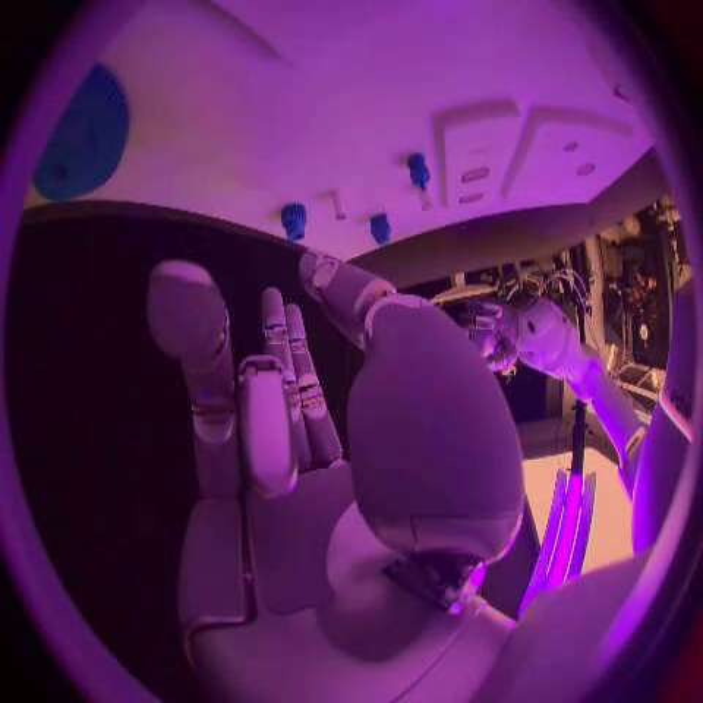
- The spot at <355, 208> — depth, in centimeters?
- 17.0 cm.
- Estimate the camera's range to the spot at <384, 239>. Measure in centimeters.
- 19.1 cm.
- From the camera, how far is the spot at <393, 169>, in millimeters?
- 122 mm.
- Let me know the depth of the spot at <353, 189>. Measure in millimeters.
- 141 mm.
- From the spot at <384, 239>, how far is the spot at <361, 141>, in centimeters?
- 10.2 cm.
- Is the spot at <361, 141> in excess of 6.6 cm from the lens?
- Yep.
